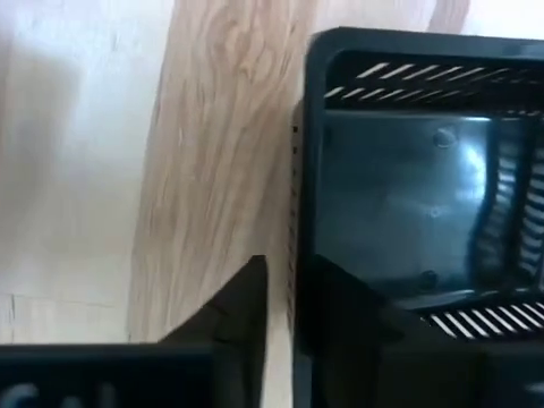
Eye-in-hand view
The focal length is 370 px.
[request] What is the depth value of pixel 119,92?
[reply] 11.8 centimeters.
[request] Camera distance of pixel 227,368?
[reply] 3.8 centimeters.
[request] Please tell me the depth of pixel 115,321 as seen from the camera.
[reply] 13.4 centimeters.
